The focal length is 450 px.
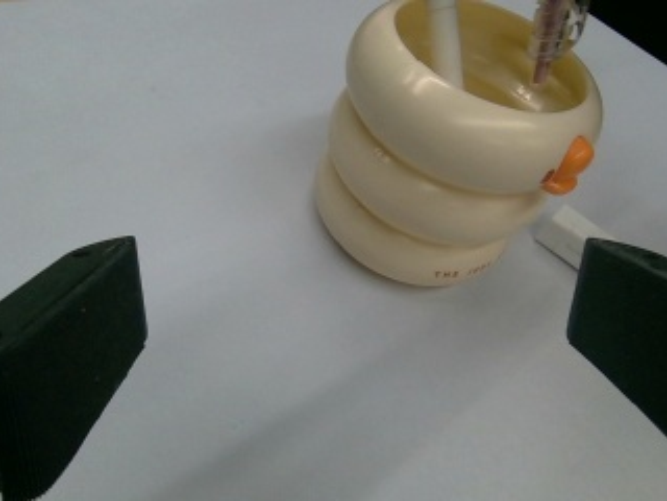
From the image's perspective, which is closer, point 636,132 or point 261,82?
point 261,82

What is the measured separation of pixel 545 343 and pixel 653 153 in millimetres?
228

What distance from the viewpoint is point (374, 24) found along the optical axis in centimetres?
16.9

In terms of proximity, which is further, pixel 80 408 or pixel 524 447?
pixel 524 447

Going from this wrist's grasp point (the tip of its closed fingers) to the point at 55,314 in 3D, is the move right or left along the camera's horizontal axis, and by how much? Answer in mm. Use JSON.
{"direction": "left", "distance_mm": 48}

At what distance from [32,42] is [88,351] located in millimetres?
279

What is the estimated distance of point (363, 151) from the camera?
0.179 meters

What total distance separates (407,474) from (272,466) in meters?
0.051

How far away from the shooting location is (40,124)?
0.231 metres

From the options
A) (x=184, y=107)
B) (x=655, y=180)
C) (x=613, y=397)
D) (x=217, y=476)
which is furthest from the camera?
(x=655, y=180)

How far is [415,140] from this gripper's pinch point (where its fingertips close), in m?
0.063

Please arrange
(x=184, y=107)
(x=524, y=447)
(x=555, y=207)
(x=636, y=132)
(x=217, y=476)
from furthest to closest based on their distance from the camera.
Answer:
1. (x=636, y=132)
2. (x=555, y=207)
3. (x=184, y=107)
4. (x=524, y=447)
5. (x=217, y=476)

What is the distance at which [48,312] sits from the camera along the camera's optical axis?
0.208 ft

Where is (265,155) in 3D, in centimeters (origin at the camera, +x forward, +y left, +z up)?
(25.3, 3.8, 5.3)

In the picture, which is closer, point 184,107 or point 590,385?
point 590,385

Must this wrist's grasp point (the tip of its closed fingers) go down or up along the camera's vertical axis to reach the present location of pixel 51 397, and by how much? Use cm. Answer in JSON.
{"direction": "down", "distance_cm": 1.9}

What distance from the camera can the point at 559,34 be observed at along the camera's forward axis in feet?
0.530

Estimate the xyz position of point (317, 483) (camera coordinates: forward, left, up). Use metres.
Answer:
(0.161, 0.006, -0.083)

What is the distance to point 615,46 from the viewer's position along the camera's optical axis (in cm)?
45.4

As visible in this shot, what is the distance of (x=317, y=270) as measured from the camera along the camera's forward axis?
0.215 metres

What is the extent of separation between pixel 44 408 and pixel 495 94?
219 mm

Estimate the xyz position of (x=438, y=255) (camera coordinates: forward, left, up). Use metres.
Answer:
(0.197, -0.046, -0.002)

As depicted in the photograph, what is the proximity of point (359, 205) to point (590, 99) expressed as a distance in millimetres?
96

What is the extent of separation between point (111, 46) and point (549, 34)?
251 mm

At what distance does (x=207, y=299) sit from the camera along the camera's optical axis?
0.194m

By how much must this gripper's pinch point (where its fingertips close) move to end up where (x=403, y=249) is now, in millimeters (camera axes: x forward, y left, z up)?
(85, -22, 3)

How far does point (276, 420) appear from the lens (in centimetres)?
17.1
